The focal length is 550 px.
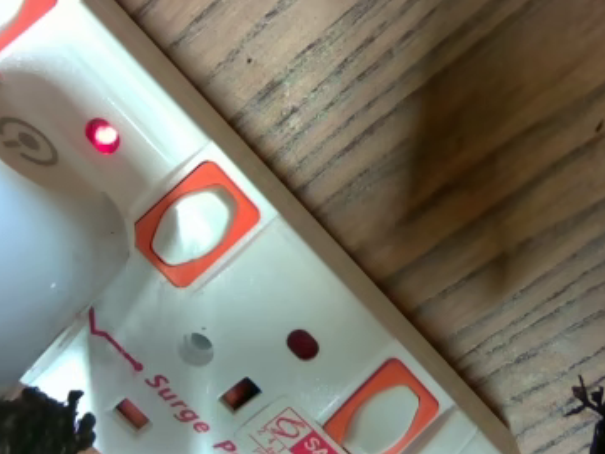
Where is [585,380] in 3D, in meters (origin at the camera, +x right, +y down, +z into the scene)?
(0.068, 0.037, 0.126)

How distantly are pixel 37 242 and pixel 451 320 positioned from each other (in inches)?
3.53

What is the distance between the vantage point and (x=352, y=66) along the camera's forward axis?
11.6 cm

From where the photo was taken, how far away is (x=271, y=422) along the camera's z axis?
0.112 m

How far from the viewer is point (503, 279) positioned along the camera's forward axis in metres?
0.123

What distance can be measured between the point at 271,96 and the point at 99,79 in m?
0.035

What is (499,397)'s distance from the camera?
13.1 centimetres

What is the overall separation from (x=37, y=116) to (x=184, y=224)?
0.101ft

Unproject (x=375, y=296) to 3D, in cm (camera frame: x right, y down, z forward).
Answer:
(1.6, 1.5, 12.1)

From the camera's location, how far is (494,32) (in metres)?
0.109

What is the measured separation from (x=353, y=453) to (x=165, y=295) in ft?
0.163

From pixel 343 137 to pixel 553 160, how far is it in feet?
0.150

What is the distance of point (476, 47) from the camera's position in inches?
4.36

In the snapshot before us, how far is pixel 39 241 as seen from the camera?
7.7 cm

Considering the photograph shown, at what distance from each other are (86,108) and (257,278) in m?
0.045

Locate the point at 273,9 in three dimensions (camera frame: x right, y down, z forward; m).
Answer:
(-0.006, -0.046, 0.115)

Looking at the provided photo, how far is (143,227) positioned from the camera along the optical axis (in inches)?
4.16

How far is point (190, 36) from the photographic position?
0.119 metres
